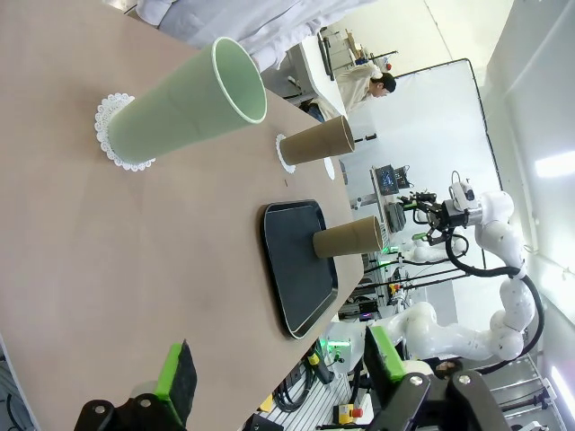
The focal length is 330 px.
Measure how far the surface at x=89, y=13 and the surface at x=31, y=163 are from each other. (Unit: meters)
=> About 0.211 metres
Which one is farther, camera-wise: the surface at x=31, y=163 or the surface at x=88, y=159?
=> The surface at x=88, y=159
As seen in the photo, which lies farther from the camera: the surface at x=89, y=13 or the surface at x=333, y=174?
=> The surface at x=333, y=174
